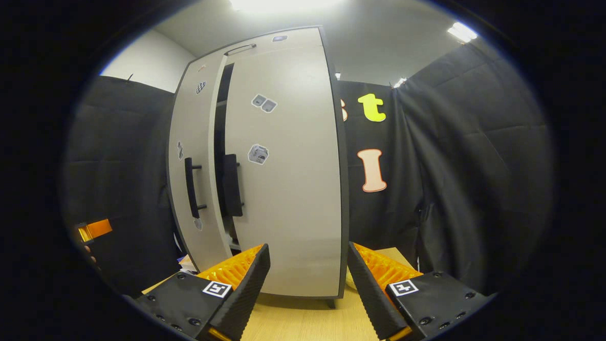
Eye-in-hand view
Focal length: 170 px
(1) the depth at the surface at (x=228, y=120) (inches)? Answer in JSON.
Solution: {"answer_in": 12.9}
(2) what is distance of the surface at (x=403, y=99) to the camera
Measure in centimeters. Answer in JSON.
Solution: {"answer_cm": 111.6}
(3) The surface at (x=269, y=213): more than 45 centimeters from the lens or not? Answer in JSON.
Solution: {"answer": false}
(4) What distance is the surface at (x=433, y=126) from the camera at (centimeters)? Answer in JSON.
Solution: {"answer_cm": 82.8}
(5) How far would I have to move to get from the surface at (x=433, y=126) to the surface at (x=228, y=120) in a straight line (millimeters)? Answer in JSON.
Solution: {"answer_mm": 1199}
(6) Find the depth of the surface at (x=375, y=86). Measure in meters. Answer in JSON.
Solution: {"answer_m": 1.178}
